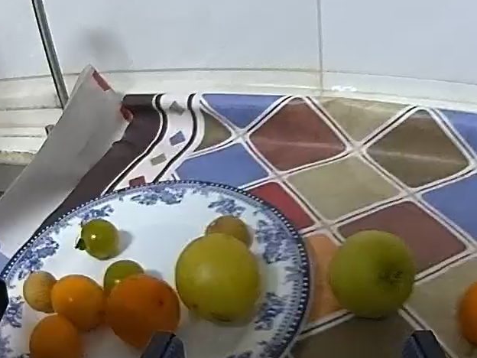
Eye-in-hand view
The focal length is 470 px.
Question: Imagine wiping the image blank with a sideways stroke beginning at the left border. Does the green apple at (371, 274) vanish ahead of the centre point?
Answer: No.

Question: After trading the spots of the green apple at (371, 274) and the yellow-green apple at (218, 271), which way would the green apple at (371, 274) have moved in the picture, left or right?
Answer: Left.

